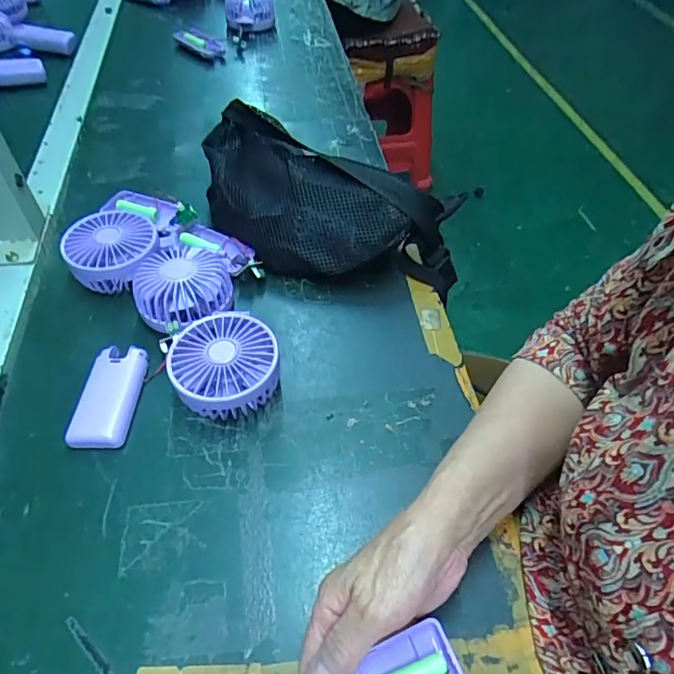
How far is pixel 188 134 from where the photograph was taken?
2.250 ft

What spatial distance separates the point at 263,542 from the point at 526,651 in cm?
18.4

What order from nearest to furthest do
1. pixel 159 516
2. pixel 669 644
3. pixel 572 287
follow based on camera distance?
1. pixel 669 644
2. pixel 159 516
3. pixel 572 287

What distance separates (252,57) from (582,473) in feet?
2.883

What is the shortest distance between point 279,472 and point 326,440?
4.5 centimetres

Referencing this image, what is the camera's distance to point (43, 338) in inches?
17.99

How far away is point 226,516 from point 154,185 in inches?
17.82

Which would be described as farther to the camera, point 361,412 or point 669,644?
point 361,412

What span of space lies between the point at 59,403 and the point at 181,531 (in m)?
0.162

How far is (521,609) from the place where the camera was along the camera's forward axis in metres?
0.312

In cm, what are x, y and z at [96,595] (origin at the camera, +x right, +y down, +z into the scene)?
(-15.8, 17.0, 32.0)

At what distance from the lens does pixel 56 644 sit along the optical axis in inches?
11.85

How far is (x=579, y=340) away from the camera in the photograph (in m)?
0.354

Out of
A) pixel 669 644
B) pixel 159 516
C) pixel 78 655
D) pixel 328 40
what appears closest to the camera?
pixel 669 644

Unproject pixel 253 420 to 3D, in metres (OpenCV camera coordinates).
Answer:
(-0.069, 0.069, 0.404)

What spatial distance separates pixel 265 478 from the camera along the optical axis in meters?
0.371

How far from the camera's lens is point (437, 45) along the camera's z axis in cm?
167.2

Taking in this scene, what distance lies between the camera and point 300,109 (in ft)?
2.462

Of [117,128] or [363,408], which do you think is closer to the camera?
[363,408]

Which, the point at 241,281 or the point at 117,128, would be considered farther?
the point at 117,128

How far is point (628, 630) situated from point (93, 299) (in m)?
0.496

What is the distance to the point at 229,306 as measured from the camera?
46.9 centimetres

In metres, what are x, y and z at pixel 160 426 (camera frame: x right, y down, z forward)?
(-0.144, 0.074, 0.399)
